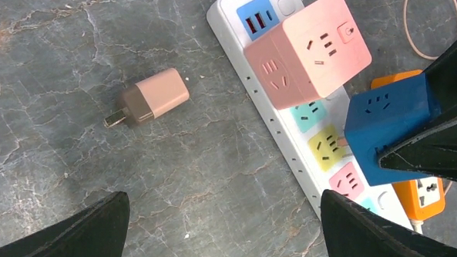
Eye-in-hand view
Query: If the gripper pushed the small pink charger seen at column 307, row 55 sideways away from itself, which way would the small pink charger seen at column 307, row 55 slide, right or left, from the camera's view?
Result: Right
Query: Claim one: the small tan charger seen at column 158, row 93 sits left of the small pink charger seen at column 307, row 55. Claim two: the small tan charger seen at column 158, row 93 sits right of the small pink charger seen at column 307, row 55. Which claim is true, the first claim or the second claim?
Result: The first claim
